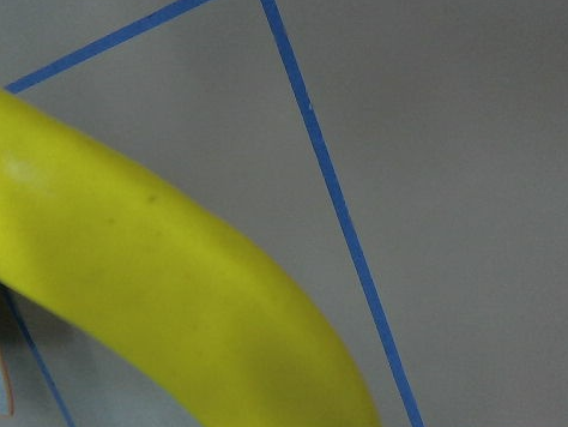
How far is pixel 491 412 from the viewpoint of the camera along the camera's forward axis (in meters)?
0.443

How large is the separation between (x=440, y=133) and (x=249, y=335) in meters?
0.308

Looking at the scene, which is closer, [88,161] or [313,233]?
[88,161]

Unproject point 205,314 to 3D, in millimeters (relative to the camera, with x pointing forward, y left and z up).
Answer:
(99, 14, -18)

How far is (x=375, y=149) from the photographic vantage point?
1.301 ft

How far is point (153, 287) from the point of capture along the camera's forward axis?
0.098 m

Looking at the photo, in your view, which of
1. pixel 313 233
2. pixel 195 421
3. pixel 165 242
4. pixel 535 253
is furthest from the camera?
pixel 195 421

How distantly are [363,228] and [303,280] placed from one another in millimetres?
72

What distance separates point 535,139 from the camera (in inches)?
14.08

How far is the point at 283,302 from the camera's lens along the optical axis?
105 millimetres

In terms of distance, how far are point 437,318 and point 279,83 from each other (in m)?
0.214

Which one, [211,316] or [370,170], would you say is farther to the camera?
[370,170]

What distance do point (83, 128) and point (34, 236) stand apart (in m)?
0.417

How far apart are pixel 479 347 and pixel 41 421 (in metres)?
0.521

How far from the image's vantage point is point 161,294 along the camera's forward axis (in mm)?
98

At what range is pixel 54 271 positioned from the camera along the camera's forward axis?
97 millimetres

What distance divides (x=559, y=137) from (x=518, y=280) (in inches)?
4.13

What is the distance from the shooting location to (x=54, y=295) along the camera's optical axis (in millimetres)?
99

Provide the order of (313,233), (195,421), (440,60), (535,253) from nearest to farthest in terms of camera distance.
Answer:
(440,60) < (535,253) < (313,233) < (195,421)

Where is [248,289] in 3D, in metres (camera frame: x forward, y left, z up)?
(0.102, 0.007, -0.014)

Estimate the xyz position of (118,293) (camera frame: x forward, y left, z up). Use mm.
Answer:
(98, 29, -14)

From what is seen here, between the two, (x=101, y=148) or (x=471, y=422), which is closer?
(x=101, y=148)

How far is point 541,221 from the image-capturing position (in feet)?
1.232
